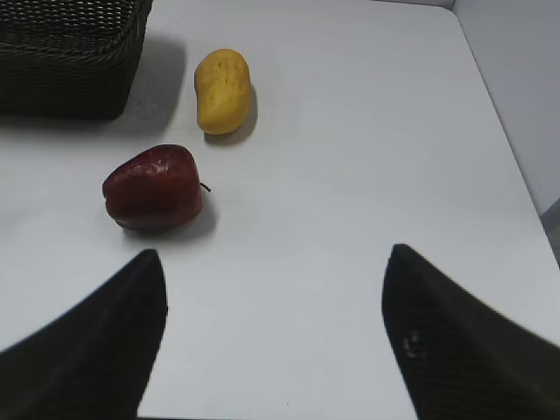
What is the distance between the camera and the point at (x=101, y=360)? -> around 8.2 centimetres
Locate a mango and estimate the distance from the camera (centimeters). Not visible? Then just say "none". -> (x=222, y=90), 44.5 centimetres
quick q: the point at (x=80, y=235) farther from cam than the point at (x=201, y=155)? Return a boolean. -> false
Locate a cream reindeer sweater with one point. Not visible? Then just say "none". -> none
